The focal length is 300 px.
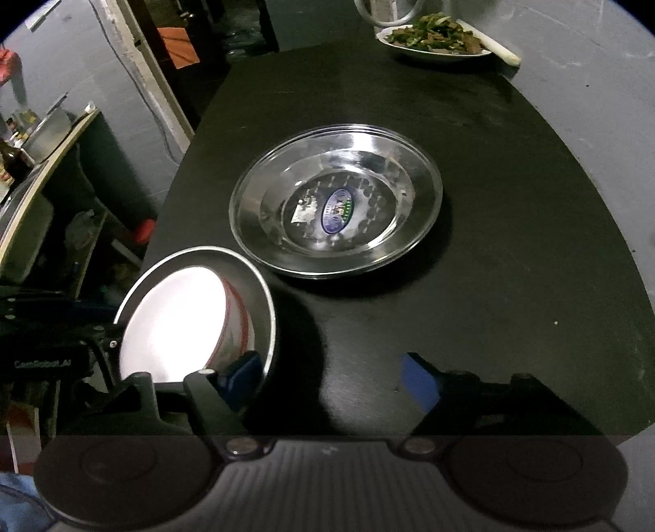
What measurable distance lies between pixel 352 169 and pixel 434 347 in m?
0.165

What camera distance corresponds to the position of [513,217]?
22.4 cm

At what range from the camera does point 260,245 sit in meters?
0.209

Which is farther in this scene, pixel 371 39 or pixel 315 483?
pixel 371 39

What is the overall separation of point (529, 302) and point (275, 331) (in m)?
0.177

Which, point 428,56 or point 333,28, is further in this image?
point 333,28

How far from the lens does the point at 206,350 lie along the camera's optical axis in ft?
0.411

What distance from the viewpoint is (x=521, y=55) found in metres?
0.283

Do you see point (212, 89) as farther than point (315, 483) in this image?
Yes

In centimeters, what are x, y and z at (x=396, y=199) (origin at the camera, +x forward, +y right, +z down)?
(22.8, 5.0, -6.5)

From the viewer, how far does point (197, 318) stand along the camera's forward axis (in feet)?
0.454

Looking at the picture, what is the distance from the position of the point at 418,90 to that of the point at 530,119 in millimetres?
156

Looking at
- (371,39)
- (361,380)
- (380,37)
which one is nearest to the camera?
(361,380)

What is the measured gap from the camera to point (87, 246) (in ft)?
2.868

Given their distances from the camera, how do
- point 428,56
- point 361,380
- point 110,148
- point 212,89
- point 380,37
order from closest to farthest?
point 361,380, point 428,56, point 380,37, point 110,148, point 212,89

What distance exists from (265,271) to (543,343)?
0.701 ft

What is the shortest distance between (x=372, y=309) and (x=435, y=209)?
0.266 ft

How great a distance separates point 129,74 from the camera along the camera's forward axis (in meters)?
0.624

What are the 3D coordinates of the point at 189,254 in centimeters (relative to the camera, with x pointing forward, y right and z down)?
(18.9, -9.6, -1.8)

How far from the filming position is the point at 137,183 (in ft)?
3.363

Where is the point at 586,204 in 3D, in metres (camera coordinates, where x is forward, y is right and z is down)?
(0.218, 0.254, -0.077)

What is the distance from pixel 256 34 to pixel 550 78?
65.81 inches

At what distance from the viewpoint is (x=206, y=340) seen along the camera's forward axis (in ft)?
0.423
